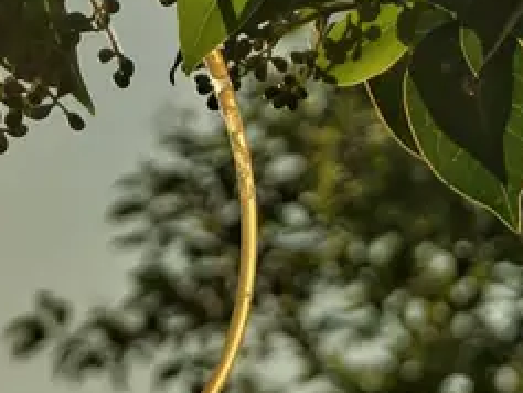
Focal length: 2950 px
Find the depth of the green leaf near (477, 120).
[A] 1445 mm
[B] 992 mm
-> [B]
